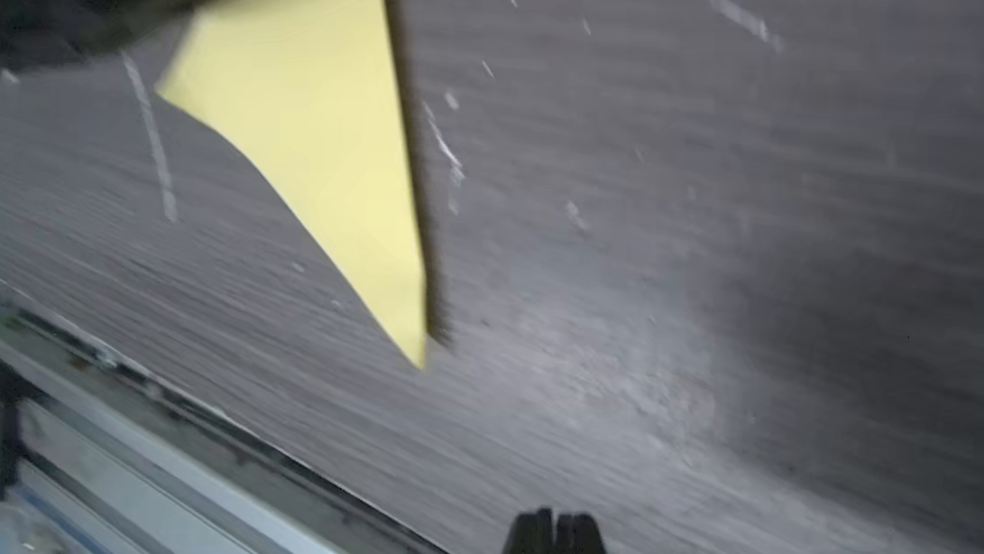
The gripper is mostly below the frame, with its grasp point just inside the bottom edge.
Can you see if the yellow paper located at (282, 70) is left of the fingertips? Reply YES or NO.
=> YES
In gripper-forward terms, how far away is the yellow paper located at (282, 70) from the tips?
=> Close to 5.2 in.
